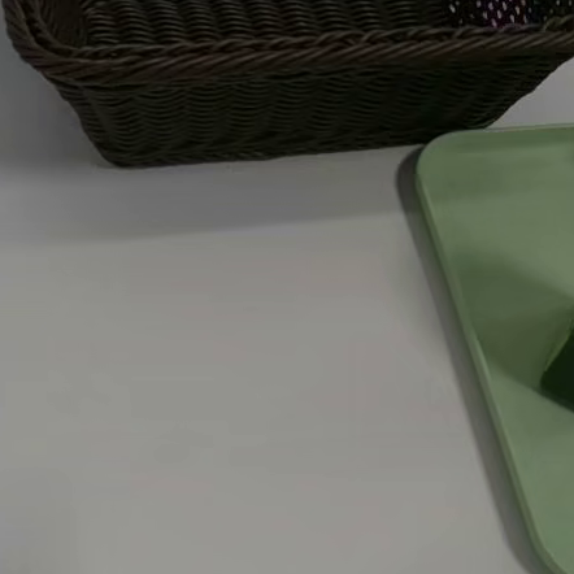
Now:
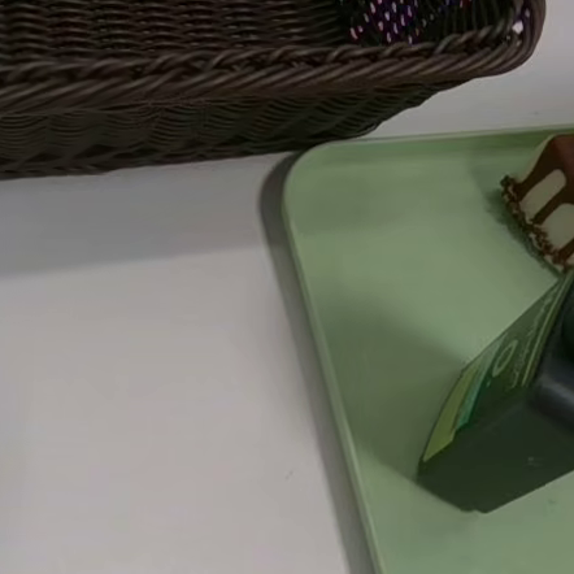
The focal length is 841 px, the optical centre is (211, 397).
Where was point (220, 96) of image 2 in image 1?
[368, 64]
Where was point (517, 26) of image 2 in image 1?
out of view
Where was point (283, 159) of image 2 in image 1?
[415, 149]
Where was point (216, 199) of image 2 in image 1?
[360, 179]
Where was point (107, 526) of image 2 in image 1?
[273, 415]
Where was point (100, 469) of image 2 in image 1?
[267, 372]
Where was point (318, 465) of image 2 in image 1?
[452, 376]
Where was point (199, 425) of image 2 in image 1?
[348, 342]
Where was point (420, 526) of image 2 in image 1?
[544, 426]
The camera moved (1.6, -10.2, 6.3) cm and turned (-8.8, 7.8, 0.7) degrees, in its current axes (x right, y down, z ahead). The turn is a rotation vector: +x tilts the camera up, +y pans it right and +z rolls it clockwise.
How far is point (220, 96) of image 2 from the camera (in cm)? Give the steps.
Match in image 1: (368, 64)
Lens distortion: small
With the camera's turn undone = (368, 64) rotated by (8.8, -7.8, -0.7) degrees = (254, -91)
Parallax in y = -91 - 96 = -187 px
Pixels from centre = -91 - 397 = -488 px
Depth = (focal length * move down - pixels from centre * move ahead) / parallax = (841 * (-10.2) - (-488) * 6.3) / (-187) = (-8578.2 - (-3074.4)) / (-187) = -5503.8 / (-187) = 29.4 cm
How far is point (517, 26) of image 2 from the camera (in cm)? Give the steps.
Match in image 1: out of view, so can't triangulate
Estimated depth ~ 32.2 cm
